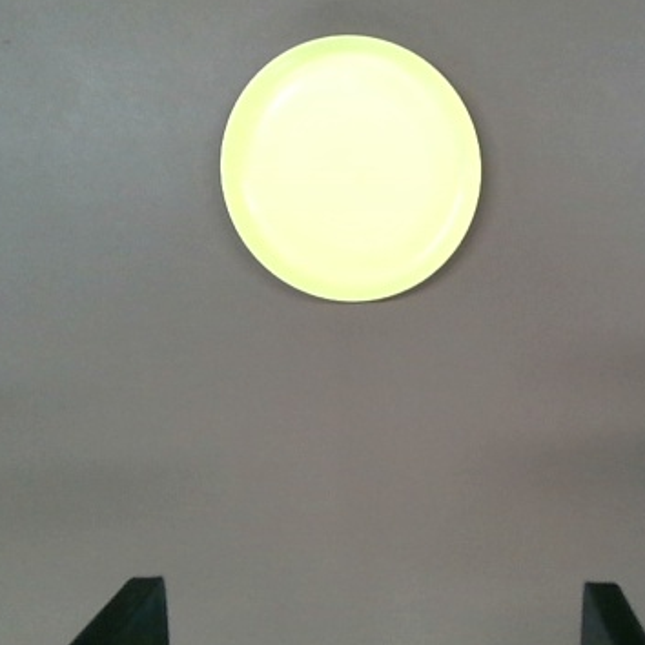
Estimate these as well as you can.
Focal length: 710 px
the yellow plate span across:
7.4 inches
